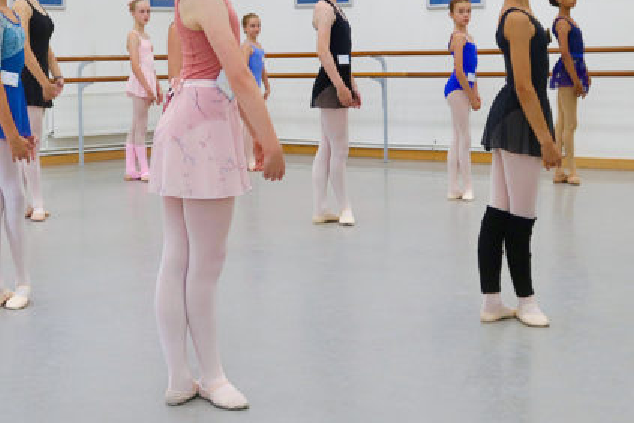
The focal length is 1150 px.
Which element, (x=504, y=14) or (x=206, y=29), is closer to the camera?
(x=206, y=29)

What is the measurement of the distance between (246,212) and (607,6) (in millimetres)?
4069

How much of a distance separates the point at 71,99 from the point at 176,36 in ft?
25.7

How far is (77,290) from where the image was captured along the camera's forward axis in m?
4.78

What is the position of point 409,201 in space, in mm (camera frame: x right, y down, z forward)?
(595, -70, 7685)

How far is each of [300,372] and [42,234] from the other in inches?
124

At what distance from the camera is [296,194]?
8.07 metres

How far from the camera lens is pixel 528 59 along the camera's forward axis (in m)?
3.94

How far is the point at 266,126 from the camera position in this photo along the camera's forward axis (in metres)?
2.86

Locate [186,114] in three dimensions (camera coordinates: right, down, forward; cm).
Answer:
(-35, -26, 304)

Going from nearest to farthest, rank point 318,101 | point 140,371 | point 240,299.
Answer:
point 140,371
point 240,299
point 318,101

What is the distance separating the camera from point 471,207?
737 centimetres

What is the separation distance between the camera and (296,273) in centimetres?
514

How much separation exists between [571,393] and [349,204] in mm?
3863

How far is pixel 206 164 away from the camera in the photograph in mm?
3008

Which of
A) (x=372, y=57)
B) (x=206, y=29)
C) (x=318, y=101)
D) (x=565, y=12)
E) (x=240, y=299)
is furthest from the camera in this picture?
(x=372, y=57)

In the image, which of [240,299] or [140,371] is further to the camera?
[240,299]

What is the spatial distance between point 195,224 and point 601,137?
7173 millimetres

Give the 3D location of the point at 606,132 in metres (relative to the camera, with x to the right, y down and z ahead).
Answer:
(2.32, -0.65, 9.71)

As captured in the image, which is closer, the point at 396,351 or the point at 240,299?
the point at 396,351

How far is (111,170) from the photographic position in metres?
10.2

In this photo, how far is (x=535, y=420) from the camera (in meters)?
3.12

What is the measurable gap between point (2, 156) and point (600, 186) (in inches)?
204
